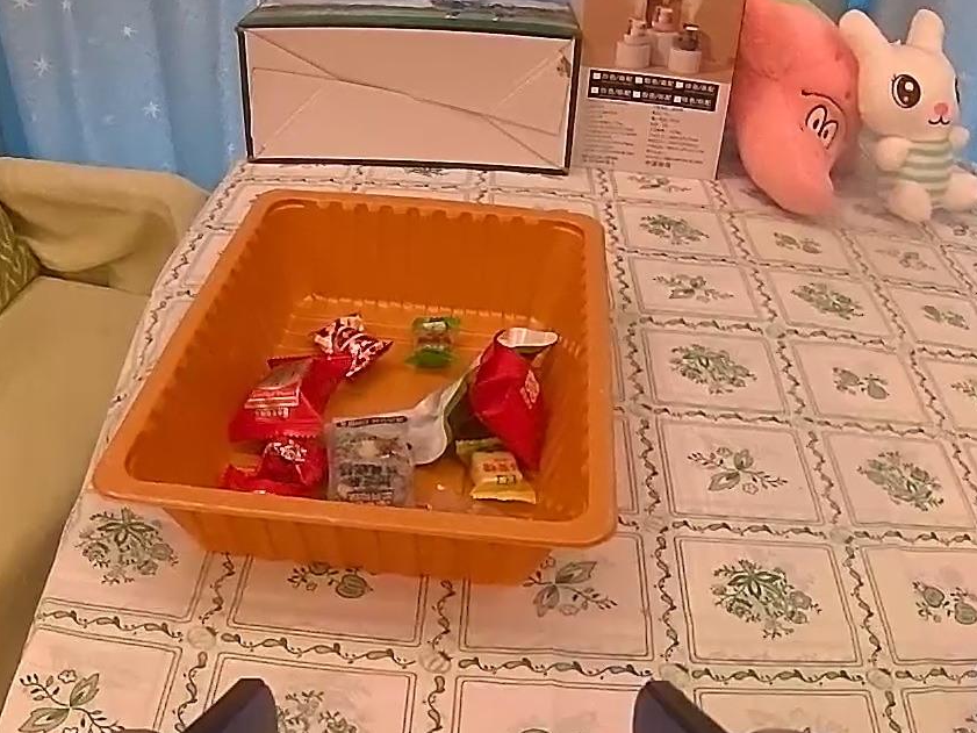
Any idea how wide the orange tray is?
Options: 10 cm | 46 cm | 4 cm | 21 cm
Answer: 21 cm
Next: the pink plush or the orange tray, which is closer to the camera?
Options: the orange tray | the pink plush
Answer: the orange tray
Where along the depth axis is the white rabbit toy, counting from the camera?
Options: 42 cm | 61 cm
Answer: 61 cm
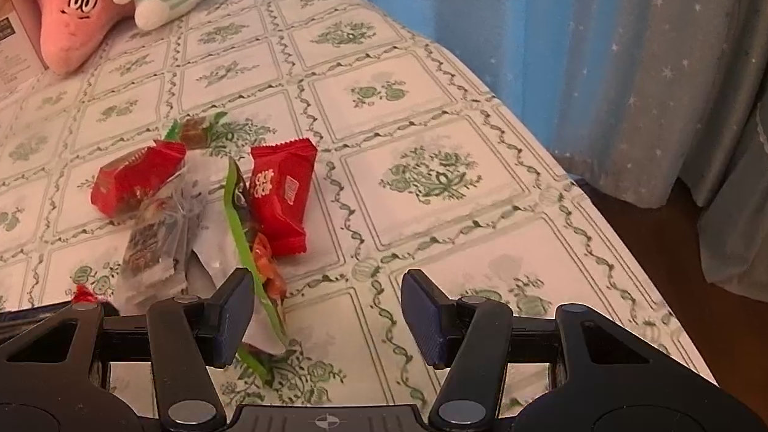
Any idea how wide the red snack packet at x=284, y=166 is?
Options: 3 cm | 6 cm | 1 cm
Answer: 3 cm
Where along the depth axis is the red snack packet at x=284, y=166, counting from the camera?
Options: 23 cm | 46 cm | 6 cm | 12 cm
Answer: 23 cm
